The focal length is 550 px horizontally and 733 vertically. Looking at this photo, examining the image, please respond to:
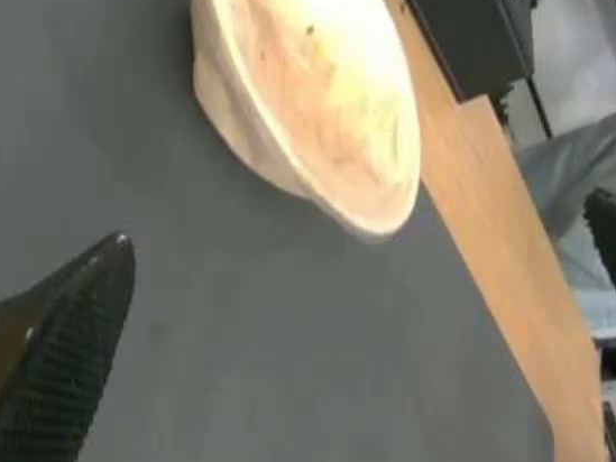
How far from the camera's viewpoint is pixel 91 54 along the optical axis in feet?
0.82

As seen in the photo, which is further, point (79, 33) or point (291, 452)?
point (291, 452)

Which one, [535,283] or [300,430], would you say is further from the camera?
[535,283]

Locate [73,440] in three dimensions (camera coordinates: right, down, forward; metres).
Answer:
(-0.041, 0.027, 0.096)

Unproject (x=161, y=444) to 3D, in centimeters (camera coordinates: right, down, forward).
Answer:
(-6.6, 7.2, 25.2)

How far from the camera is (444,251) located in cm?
55.2

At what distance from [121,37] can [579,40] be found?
9.464 ft

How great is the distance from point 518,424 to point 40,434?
25.57 inches

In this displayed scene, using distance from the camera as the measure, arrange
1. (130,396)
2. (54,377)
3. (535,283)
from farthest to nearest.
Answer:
(535,283), (130,396), (54,377)

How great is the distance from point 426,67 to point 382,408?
307 mm

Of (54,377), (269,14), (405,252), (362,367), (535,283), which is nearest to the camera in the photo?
(54,377)

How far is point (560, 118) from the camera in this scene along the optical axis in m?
2.88

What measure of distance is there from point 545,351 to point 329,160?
0.58 m

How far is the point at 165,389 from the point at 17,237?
0.279 ft

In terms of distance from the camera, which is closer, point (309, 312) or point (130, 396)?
point (130, 396)

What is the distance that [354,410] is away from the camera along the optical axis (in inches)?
15.06

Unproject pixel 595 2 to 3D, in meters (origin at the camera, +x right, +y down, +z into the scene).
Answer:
(1.382, -0.822, 2.548)

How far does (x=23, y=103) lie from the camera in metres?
0.22

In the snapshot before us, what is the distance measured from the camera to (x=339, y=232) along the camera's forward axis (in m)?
0.40

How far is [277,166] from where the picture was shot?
27.4 centimetres

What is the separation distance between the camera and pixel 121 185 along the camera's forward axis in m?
0.26

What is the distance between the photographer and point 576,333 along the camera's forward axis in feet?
3.20

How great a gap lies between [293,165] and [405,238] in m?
0.24
